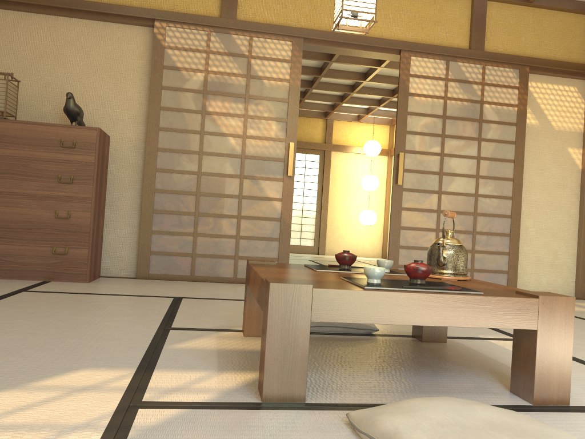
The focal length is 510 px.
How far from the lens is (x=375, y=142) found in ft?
33.7

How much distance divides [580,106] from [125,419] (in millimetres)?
5401

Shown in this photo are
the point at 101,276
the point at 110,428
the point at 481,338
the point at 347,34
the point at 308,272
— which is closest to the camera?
the point at 110,428

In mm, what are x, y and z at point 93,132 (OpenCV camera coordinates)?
(-1517, -666, 3871)

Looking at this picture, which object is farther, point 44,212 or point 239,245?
point 239,245

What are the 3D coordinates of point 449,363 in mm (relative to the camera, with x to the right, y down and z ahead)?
(648, 594, 2093)

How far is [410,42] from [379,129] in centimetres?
624

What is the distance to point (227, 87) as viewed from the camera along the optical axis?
14.8 feet

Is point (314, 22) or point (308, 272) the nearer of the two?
point (308, 272)

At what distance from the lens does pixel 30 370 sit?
1645mm

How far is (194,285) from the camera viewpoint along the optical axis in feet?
13.6

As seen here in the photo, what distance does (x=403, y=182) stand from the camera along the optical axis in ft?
15.6

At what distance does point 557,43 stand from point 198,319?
4639 mm

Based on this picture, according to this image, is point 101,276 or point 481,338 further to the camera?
point 101,276

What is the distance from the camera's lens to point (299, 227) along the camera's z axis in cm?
1072

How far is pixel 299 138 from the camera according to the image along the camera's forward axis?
10.7m

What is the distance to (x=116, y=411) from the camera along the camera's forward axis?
4.39 ft

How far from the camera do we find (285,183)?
458 cm

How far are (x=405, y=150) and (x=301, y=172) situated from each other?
6.05 m

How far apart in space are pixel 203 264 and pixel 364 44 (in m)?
2.50

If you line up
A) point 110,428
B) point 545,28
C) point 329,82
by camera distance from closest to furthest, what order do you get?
point 110,428 < point 545,28 < point 329,82

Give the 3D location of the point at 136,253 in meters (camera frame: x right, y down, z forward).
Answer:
(-1.38, 0.30, 4.48)

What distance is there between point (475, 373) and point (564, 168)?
3943 millimetres
